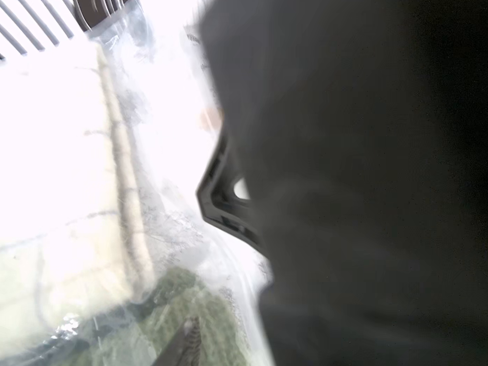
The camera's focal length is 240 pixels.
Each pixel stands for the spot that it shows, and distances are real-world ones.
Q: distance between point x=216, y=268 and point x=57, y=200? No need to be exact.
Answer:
12 cm
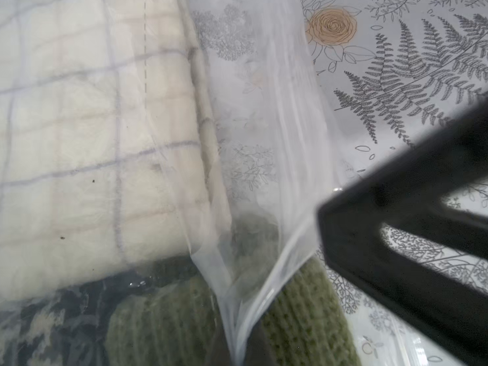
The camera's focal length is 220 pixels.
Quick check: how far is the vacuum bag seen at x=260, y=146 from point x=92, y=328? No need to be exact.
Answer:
14 cm
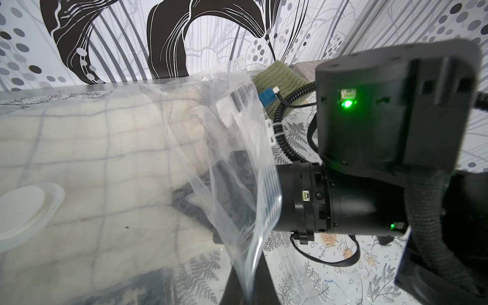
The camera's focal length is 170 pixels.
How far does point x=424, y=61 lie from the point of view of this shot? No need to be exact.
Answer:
7 cm
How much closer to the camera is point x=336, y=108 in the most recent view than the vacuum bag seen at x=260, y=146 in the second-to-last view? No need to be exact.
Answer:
8 cm
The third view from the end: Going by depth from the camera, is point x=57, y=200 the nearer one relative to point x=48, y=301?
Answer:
No
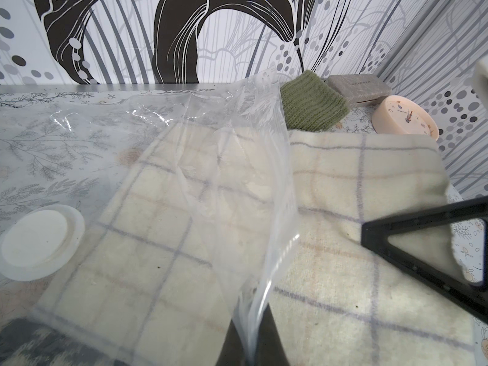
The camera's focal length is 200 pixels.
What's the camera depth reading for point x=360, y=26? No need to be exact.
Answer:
41 cm
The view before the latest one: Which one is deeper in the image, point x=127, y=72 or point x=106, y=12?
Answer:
Point x=127, y=72
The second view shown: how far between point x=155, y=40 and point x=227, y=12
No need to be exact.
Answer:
10 cm
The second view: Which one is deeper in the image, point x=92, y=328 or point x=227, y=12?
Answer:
Point x=227, y=12
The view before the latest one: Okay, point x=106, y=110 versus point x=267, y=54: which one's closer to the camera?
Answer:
Point x=106, y=110
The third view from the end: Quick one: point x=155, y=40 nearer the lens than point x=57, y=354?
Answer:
No
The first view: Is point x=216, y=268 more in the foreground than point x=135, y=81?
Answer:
Yes
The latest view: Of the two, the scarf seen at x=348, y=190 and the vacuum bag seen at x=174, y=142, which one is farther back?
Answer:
The vacuum bag
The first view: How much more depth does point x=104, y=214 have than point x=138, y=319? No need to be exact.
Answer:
2 cm
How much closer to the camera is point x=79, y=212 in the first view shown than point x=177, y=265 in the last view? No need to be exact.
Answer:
3 cm
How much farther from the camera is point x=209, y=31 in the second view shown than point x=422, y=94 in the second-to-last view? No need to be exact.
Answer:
13 cm
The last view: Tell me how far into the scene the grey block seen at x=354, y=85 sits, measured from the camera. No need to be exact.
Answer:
42 cm
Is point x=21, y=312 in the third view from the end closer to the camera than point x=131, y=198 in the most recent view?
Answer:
Yes
